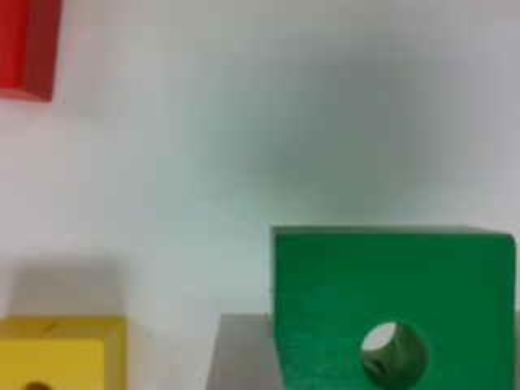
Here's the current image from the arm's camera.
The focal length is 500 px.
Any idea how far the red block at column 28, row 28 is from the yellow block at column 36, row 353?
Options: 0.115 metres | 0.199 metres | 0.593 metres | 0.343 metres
0.115 metres

